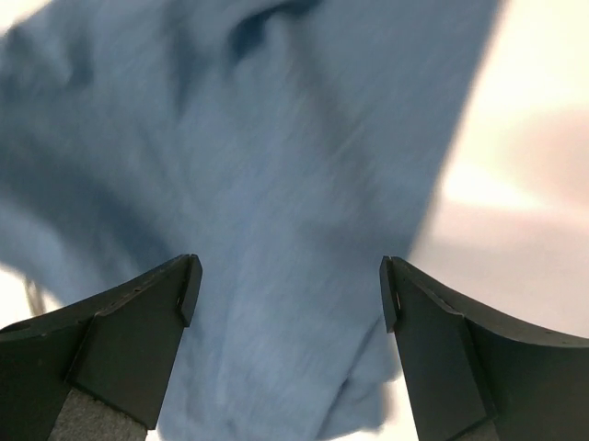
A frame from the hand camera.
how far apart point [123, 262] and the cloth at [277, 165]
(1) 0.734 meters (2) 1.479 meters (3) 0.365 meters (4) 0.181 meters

(4) 0.181 meters

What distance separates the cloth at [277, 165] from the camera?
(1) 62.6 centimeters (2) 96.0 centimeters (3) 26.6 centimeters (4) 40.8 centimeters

(3) 26.6 centimeters

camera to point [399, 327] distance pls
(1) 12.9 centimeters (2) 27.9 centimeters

(1) 12.9 centimeters

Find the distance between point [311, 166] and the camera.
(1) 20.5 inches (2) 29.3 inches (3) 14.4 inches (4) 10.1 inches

(4) 10.1 inches

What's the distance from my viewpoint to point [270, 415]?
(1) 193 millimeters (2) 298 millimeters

(2) 298 millimeters

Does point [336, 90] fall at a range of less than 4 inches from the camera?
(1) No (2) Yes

(1) No

